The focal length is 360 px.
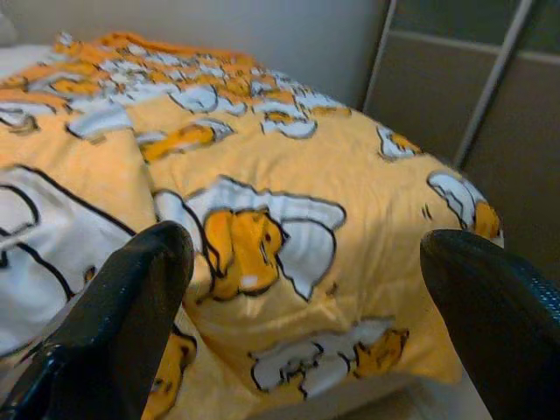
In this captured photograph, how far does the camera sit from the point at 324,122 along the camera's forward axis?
30.93 inches

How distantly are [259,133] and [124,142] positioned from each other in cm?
27.1

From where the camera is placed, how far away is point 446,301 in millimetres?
91

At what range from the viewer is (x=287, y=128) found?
0.712 metres

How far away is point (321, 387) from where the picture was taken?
60.2 cm

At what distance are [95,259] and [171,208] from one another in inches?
4.07

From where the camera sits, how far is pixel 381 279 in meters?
0.561

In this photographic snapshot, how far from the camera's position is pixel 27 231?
0.371m

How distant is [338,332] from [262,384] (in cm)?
13.8

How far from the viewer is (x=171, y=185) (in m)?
0.462

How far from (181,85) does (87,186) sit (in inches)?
22.75

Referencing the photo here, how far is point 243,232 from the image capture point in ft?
1.488

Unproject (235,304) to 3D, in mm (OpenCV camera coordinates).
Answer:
(-52, 112, 414)

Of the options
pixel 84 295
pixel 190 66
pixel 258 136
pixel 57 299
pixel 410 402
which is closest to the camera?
pixel 84 295

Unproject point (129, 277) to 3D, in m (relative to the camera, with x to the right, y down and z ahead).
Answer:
(-0.029, 0.013, 0.068)

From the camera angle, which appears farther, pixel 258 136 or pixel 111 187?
pixel 258 136

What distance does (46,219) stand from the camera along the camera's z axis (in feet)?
1.247

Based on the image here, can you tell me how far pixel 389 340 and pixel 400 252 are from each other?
0.180 m

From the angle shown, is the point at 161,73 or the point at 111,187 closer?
the point at 111,187

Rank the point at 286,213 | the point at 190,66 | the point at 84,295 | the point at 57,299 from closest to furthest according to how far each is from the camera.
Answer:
the point at 84,295 < the point at 57,299 < the point at 286,213 < the point at 190,66

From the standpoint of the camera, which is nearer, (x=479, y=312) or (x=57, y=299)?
(x=479, y=312)

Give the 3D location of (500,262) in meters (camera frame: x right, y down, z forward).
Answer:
(0.046, 0.011, 0.074)

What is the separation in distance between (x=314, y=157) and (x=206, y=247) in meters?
0.288
